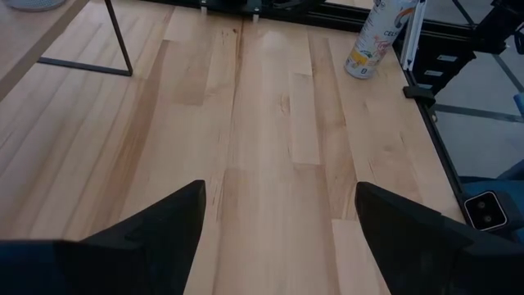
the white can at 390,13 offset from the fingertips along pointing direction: 0.34m.
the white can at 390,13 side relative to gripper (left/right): Right.
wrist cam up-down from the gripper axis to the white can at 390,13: Up 0.11m.
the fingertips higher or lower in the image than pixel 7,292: Higher.
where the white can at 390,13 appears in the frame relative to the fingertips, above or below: Above.
